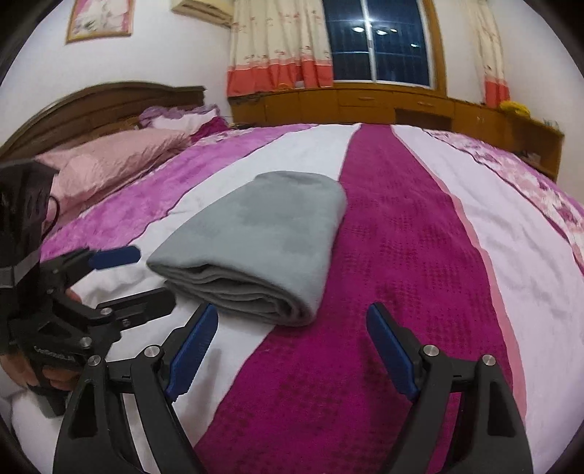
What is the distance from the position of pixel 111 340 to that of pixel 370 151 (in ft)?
1.965

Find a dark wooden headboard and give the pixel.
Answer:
(91, 106)

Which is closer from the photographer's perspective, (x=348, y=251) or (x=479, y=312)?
(x=479, y=312)

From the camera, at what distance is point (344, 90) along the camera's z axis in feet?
5.494

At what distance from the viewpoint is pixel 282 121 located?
201.8 cm

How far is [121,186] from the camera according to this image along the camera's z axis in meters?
0.613

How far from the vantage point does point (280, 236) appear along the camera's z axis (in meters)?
0.169

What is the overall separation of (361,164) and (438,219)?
0.774 feet

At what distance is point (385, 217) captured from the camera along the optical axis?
0.783ft

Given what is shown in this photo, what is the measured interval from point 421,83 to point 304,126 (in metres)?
1.866

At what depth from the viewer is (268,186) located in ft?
0.824

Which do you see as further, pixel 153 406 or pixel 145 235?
pixel 145 235

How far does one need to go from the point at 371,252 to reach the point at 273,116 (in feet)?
7.410

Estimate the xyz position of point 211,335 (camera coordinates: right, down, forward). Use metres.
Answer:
(-0.042, 0.047, 0.105)

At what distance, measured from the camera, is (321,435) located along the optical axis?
8.1cm

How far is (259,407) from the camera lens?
97 millimetres

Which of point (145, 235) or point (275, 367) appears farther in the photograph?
point (145, 235)

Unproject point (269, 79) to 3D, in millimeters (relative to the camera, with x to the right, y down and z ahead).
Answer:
(-250, -1780, 1928)
